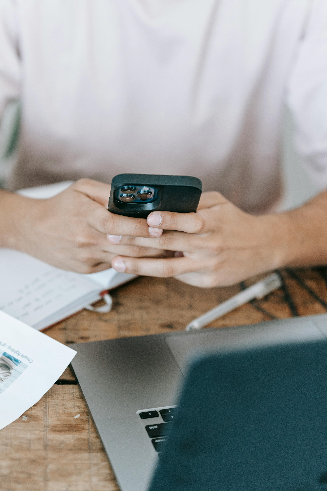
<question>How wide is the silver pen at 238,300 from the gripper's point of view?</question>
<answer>about 0.011 metres</answer>
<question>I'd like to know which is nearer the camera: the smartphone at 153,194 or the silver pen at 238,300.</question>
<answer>the smartphone</answer>
